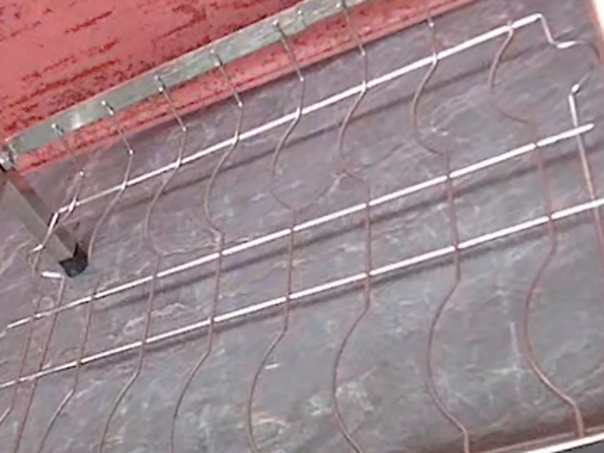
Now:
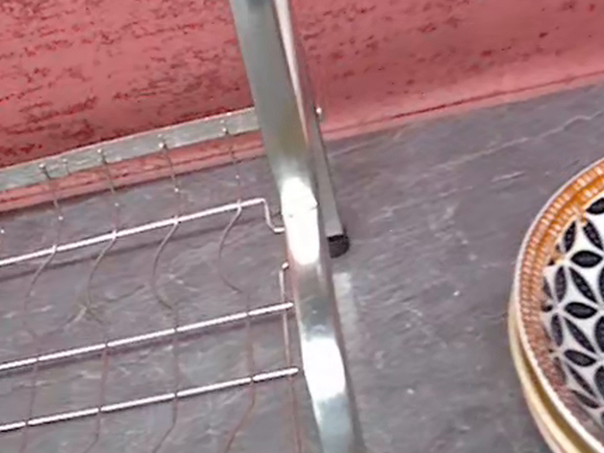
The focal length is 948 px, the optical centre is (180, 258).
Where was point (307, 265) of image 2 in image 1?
out of view
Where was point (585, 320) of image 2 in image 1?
out of view
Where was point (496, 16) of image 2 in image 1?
out of view
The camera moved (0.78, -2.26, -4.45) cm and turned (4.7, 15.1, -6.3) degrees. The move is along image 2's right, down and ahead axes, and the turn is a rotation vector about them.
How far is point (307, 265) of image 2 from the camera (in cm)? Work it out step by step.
Same point in image 1: out of view, so can't triangulate
Depth by eye: about 27.9 cm
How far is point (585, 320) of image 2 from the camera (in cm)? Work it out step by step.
Same point in image 1: out of view, so can't triangulate
Depth by eye: about 39.6 cm
